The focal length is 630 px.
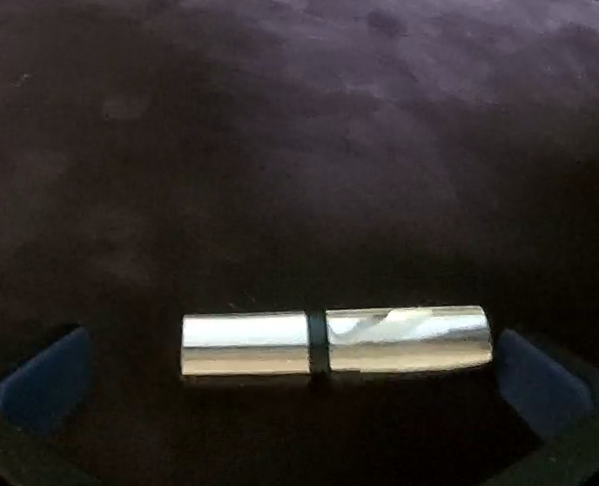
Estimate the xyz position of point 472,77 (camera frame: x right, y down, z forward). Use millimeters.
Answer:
(60, -57, 207)

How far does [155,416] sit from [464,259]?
0.297 feet

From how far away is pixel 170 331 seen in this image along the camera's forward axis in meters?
0.153

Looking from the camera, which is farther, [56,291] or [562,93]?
[562,93]

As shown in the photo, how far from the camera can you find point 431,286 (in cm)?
16.4

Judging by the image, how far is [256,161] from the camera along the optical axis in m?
0.182

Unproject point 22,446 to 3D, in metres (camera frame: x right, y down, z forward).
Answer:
(-0.036, 0.027, 0.074)

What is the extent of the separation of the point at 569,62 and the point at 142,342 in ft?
0.590

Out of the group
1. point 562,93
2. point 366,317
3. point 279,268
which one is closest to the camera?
point 366,317

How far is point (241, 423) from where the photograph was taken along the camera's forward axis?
142mm

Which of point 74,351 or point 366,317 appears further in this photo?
point 366,317

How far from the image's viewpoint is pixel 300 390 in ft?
0.483

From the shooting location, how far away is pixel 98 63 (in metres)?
0.201

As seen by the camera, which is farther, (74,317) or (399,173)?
(399,173)

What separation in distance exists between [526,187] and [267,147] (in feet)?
0.261

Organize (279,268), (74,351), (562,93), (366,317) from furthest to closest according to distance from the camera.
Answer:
(562,93)
(279,268)
(366,317)
(74,351)

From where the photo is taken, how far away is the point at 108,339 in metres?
0.151

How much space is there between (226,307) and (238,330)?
0.016 metres

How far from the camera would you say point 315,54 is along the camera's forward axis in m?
0.208

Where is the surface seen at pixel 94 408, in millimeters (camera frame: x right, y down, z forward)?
(-48, 40, 141)

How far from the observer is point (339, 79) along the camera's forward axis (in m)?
0.202

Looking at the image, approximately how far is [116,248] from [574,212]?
13.3cm

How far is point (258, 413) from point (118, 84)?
0.116 meters
